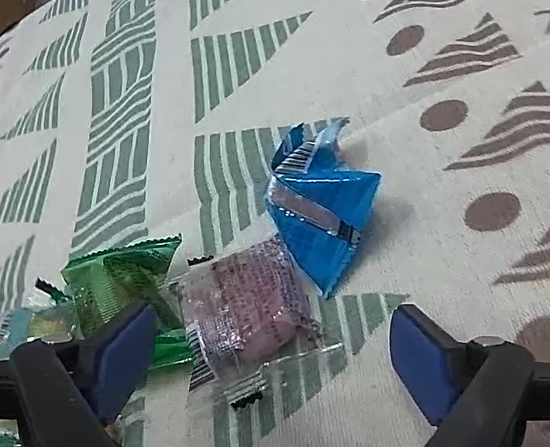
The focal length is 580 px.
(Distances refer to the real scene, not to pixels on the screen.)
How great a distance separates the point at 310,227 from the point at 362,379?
2.02 inches

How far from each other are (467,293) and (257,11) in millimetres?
199

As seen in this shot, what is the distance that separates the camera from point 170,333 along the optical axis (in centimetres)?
18.9

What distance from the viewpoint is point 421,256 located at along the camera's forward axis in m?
0.171

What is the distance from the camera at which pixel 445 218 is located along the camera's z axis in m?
0.173

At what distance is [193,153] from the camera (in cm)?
25.3

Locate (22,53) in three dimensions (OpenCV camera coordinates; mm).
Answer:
(-224, -147, 461)

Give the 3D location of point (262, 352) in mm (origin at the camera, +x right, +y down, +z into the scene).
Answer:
(-4, 38, 167)

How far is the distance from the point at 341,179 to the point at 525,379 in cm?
10.0

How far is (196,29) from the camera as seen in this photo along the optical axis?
312 mm

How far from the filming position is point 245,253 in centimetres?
19.3

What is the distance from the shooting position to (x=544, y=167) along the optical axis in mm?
162

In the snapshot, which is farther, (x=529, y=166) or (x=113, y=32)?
(x=113, y=32)

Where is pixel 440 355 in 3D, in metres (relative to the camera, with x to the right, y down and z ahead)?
(0.030, 0.024, 0.100)

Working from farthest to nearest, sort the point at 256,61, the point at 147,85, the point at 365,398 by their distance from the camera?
the point at 147,85, the point at 256,61, the point at 365,398

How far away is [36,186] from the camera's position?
1.057 ft

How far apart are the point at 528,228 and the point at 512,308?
0.025m

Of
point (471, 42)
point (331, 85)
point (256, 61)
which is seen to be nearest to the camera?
point (471, 42)

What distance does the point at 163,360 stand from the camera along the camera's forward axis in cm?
18.9

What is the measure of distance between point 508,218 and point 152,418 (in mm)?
131

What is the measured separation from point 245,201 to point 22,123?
244 mm

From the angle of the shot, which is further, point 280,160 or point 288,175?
point 280,160

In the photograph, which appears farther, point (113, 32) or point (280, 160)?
point (113, 32)
